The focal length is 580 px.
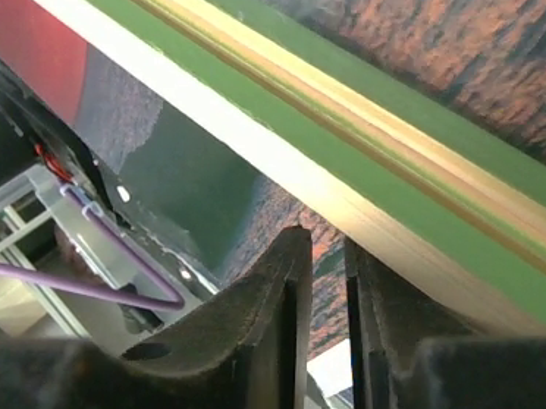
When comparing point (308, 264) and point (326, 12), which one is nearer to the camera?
point (326, 12)

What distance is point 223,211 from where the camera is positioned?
0.708 ft

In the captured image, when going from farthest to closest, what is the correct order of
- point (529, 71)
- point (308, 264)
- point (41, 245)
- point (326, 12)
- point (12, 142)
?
point (41, 245) > point (12, 142) > point (308, 264) > point (326, 12) > point (529, 71)

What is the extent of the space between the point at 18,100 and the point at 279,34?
0.34 meters

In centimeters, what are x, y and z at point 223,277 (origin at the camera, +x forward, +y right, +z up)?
(28.5, -2.3, -3.5)

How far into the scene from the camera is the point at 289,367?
100 mm

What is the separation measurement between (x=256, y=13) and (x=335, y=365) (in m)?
0.17

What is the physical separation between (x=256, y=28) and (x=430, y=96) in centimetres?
3.9

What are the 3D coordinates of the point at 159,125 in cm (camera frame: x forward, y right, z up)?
(20.0, -3.8, 2.7)

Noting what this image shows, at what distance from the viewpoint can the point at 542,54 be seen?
0.233 feet

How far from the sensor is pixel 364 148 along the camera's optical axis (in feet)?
0.32

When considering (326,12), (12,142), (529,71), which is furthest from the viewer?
(12,142)

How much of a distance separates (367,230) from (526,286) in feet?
0.09

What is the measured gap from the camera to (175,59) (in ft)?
0.38

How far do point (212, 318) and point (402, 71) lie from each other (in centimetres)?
5.0

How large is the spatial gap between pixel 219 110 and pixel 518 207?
0.06m

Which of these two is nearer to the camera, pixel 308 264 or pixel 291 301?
pixel 291 301

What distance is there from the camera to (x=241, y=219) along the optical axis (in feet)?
0.68

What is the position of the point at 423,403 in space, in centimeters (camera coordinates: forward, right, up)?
(3.4, 0.9, -1.2)

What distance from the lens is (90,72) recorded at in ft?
0.70

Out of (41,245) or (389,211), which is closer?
(389,211)

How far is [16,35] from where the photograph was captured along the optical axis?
9.30 inches

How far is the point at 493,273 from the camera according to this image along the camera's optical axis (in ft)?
0.28
